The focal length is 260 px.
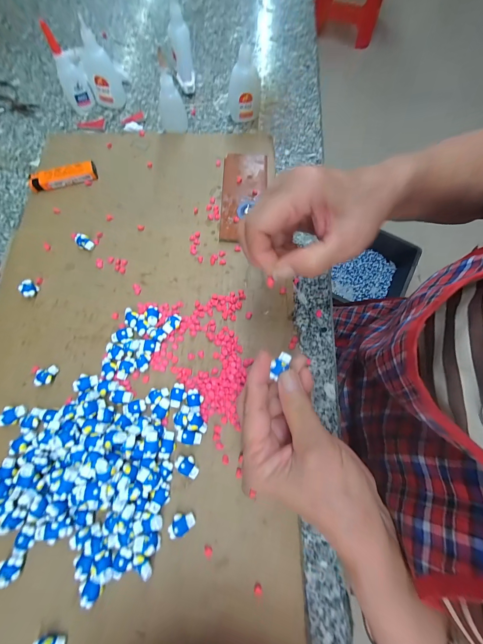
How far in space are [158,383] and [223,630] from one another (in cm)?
19.7

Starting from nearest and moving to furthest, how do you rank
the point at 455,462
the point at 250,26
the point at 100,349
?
the point at 455,462, the point at 100,349, the point at 250,26

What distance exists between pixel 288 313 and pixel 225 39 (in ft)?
1.702

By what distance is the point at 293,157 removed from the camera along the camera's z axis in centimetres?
36.2

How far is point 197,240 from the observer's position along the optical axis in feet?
1.016

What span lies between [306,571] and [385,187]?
310mm

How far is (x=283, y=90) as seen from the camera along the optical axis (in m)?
0.404

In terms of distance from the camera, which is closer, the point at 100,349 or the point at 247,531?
the point at 247,531

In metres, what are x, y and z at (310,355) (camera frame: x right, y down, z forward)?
(0.074, 0.036, 0.273)

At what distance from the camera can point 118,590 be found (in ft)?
0.722

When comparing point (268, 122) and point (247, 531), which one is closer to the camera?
point (247, 531)

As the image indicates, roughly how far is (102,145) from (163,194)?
12.3 cm

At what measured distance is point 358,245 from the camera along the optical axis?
0.183 metres

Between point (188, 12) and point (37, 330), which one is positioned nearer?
point (37, 330)

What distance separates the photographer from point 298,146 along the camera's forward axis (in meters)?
0.369

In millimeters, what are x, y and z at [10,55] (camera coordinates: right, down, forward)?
(-380, -437, 422)

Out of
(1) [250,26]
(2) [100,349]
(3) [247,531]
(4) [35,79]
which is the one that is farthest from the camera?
(1) [250,26]

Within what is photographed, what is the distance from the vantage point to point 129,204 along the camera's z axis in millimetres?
329

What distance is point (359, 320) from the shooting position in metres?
0.379

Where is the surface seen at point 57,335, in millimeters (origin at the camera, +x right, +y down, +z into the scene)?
(-195, 14, 273)

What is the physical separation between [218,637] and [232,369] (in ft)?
0.662

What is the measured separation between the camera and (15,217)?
0.325 meters

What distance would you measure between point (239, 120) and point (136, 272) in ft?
0.921
